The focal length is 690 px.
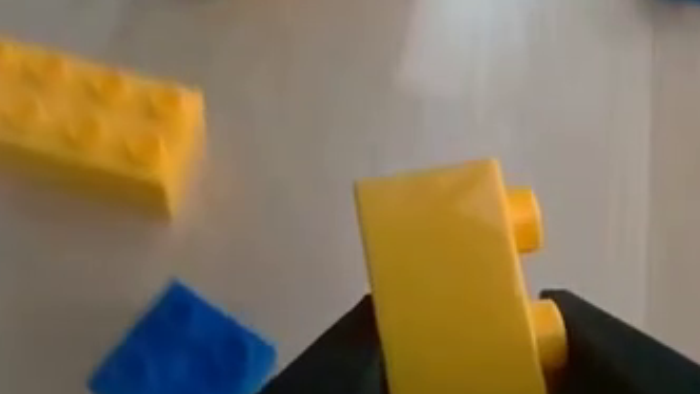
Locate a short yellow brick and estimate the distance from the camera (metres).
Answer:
(456,296), 0.085 metres

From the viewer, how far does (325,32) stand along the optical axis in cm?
24.2

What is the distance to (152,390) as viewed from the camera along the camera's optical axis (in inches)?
6.23

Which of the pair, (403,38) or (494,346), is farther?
(403,38)

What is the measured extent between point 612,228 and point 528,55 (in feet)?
0.24

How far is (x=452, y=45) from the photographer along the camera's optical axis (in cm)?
24.7

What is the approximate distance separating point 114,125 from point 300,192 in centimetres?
5.5

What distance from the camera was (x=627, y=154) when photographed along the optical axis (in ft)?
0.77

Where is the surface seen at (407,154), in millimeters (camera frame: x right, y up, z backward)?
(19, 14, -222)

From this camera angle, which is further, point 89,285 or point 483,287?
point 89,285

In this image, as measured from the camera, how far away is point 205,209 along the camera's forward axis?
20.2 centimetres

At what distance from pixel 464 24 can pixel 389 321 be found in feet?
0.62

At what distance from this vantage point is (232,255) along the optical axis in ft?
0.65

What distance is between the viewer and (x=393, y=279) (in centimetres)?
8.7

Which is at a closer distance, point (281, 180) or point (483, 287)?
point (483, 287)

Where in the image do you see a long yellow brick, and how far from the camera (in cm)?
(68, 123), 18.6 cm

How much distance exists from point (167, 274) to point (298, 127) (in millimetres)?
63

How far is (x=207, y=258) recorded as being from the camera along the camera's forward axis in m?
0.20

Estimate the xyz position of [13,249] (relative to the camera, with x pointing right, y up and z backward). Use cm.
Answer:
(-9.0, -1.4, -18.9)
